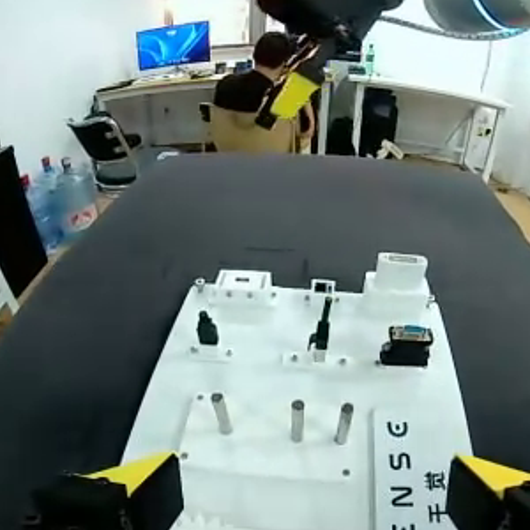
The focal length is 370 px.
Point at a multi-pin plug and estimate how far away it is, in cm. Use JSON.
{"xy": [403, 347], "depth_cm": 28.7}
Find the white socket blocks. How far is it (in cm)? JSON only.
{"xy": [401, 269], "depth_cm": 32.7}
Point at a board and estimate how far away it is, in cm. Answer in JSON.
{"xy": [264, 354], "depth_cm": 31.5}
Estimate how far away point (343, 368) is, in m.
0.307
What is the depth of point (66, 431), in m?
0.245
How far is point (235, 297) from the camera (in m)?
0.348
